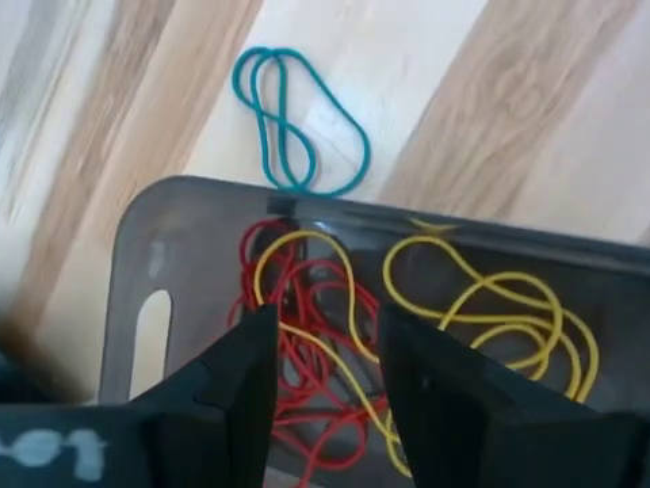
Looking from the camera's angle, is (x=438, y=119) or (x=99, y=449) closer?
(x=99, y=449)

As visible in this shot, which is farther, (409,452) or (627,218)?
(627,218)

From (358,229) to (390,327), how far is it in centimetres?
9.8

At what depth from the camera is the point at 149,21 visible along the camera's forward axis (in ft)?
0.69

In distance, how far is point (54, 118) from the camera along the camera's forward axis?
0.23 m

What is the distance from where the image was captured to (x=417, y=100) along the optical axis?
18.1cm

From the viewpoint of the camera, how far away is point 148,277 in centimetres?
22.0

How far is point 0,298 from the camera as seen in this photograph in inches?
9.81

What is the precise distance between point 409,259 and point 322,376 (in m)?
0.06

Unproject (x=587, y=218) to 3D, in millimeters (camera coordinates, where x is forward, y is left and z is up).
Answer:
(168, -96, 9)

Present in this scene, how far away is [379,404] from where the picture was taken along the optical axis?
0.19 metres

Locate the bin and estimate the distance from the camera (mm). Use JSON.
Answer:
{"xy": [148, 293], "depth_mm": 221}

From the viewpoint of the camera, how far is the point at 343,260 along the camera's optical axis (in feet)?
0.63

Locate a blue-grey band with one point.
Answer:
[295, 115]

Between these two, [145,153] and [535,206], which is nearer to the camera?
[535,206]

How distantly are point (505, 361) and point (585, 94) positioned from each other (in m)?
0.10

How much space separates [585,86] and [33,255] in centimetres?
28.1

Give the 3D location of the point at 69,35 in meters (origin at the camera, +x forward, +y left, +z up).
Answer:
(0.224, 0.137, 0.111)

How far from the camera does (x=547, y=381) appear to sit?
17.4 centimetres
